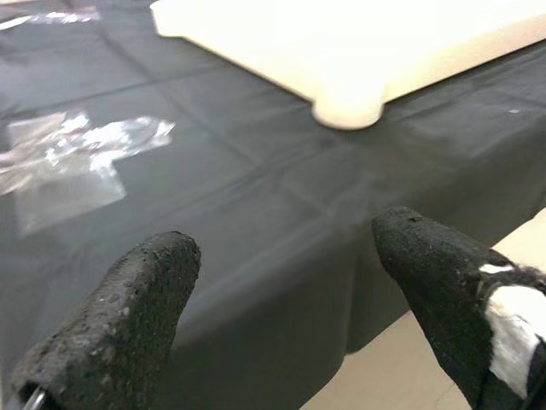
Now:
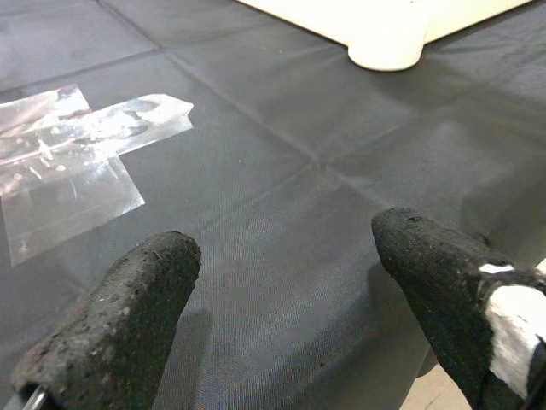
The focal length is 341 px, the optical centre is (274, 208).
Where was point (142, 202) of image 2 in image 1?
[124, 196]
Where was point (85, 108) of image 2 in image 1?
[87, 126]
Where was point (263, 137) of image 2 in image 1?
[227, 150]
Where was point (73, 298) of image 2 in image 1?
[64, 260]
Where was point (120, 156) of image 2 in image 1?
[111, 162]
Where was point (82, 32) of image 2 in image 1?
[90, 66]
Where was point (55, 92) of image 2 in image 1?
[63, 114]
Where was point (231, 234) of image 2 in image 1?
[190, 219]
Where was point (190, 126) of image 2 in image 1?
[170, 142]
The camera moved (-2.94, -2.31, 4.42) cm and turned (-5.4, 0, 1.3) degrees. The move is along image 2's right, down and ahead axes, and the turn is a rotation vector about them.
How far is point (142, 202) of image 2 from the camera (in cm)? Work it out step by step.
Match in image 1: (124, 196)
Lens distortion: small
Corrected for the turn = (124, 196) rotated by (5.4, 0, -1.3) degrees = (122, 167)
Parallax in y = 167 − 202 = -35 px
Pixels from centre = 167 − 208 = -41 px
Depth = (focal length × move down − pixels from centre × move ahead) / parallax = (341 × (-2.31) − (-41) × 4.42) / (-35) = (-787.71 − (-181.22)) / (-35) = -606.49 / (-35) = 17.3 cm
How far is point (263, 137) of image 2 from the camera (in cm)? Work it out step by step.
Match in image 1: (227, 150)
Lens distortion: small
Corrected for the turn = (227, 150) rotated by (5.4, 0, -1.3) degrees = (224, 117)
Parallax in x = 224 − 263 = -39 px
Pixels from centre = 224 − 274 = -50 px
Depth = (focal length × move right − pixels from centre × move ahead) / parallax = (341 × (-2.94) − (-50) × 4.42) / (-39) = (-1002.54 − (-221)) / (-39) = -781.54 / (-39) = 20.0 cm
